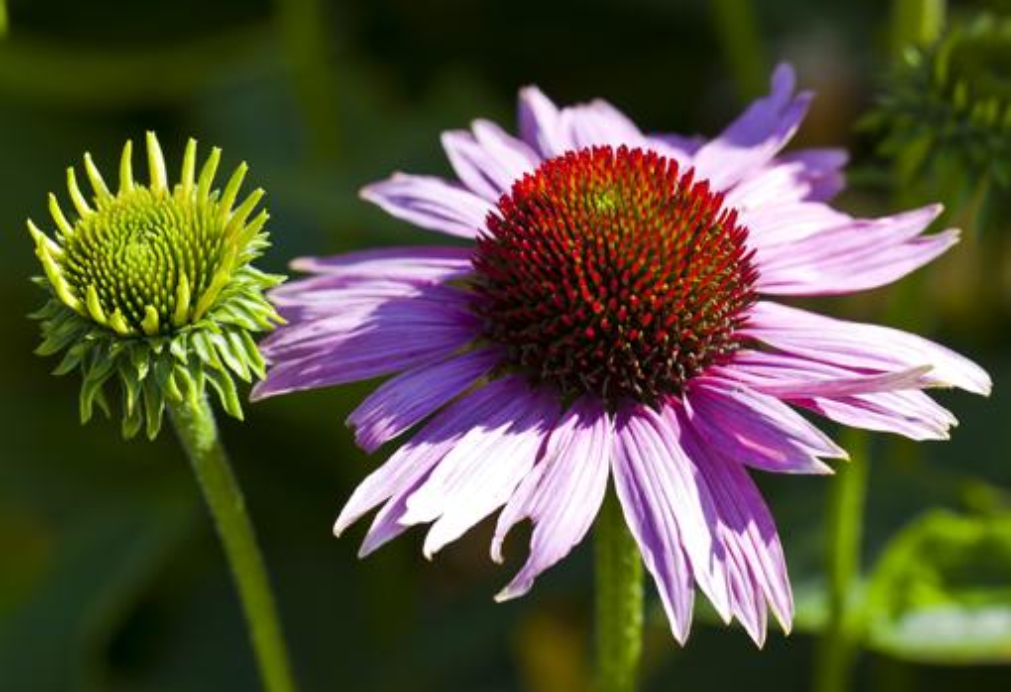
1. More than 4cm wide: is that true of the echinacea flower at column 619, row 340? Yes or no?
Yes
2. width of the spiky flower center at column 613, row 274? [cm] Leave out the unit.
3.7
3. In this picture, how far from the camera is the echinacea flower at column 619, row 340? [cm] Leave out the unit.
32.0
